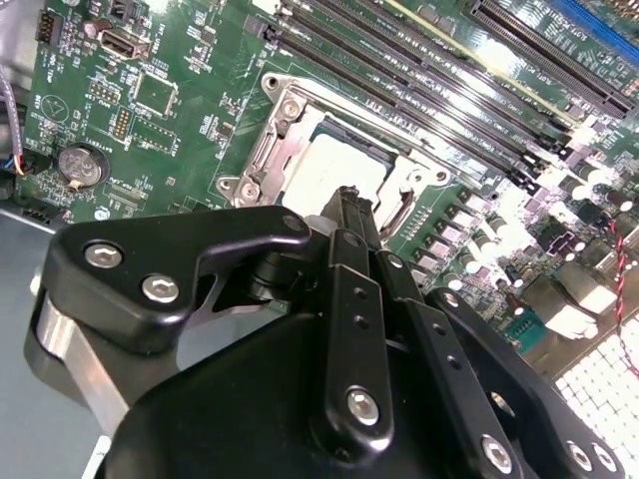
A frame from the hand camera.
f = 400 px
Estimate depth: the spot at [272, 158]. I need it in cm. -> 19 centimetres
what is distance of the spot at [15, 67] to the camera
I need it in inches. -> 7 inches
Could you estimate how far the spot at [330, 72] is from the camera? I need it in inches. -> 7 inches
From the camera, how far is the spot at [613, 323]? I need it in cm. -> 21 centimetres
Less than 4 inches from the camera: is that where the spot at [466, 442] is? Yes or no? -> Yes
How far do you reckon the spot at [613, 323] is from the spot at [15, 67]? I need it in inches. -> 13 inches
